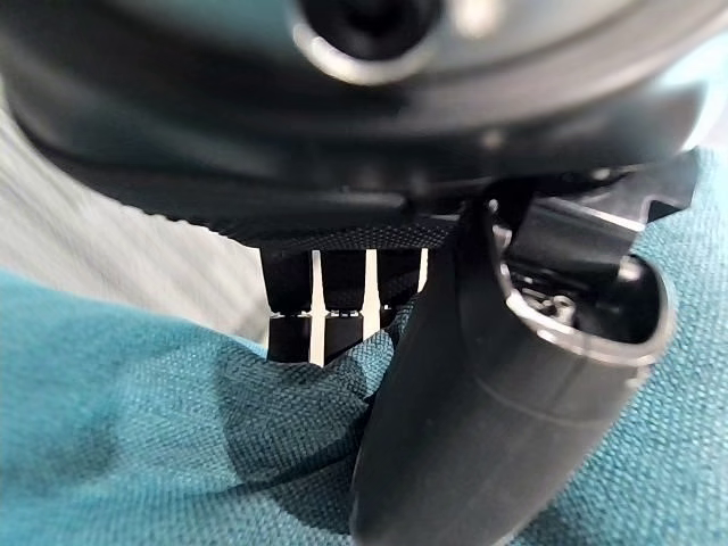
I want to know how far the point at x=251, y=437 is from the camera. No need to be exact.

76 mm

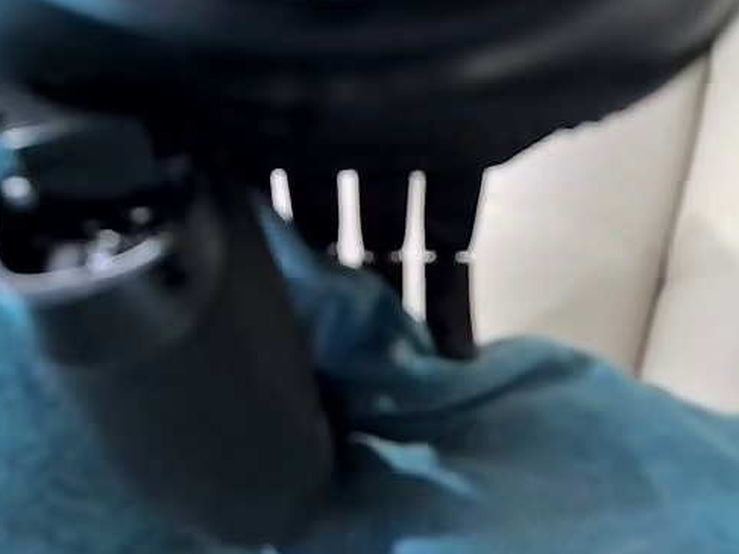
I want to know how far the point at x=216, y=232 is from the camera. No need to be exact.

58 mm

